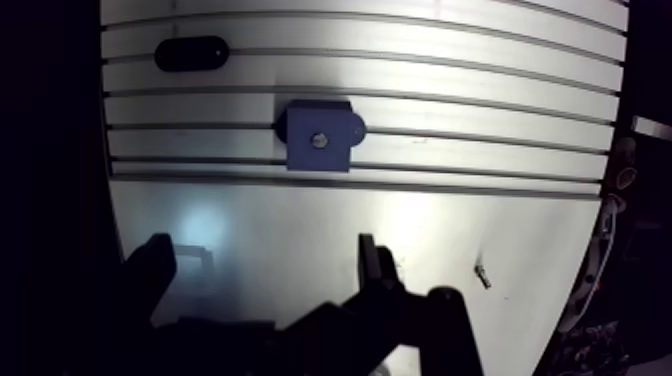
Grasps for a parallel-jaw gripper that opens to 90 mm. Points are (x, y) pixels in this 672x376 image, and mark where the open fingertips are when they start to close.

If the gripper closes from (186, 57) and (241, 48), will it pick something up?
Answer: No

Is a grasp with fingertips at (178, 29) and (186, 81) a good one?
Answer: Yes

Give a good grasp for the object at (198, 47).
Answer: [[191, 28], [193, 79]]

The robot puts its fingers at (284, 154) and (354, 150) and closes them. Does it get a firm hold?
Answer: Yes

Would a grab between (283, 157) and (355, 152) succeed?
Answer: Yes

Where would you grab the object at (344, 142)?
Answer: [[283, 133], [357, 136]]

